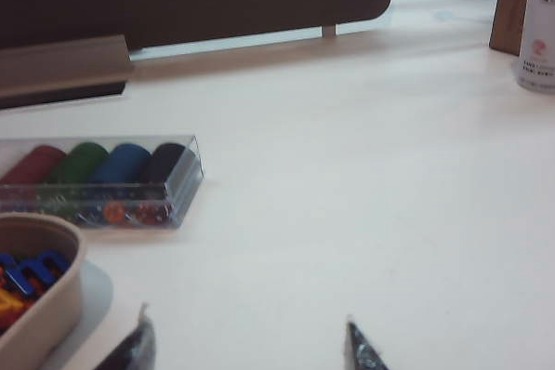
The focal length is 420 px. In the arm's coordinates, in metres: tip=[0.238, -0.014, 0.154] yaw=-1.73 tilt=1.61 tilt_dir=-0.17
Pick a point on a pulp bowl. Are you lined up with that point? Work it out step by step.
Pulp bowl: at (34, 310)
Spot straight below the gripper: below the image
Gap right in the image ≈ -0.131 m
Gap up in the image ≈ 0.085 m
Image right, in the arm's axes = (cos(yaw), sin(yaw)) = (cos(-1.73), sin(-1.73)) = (-0.159, -0.987)
Image up, in the arm's axes = (-sin(yaw), cos(yaw)) = (0.987, -0.159)
Move = gap right × image right + gap up × image up = -0.131 × (-0.159, -0.987) + 0.085 × (0.987, -0.159) = (0.105, 0.116) m
Target = tip + move = (0.238, -0.014) + (0.105, 0.116) = (0.343, 0.102) m
Length of the move = √(0.105² + 0.116²) = 0.156 m
Lined up (within 0.02 m)? 0.156 ≥ 0.02, so no
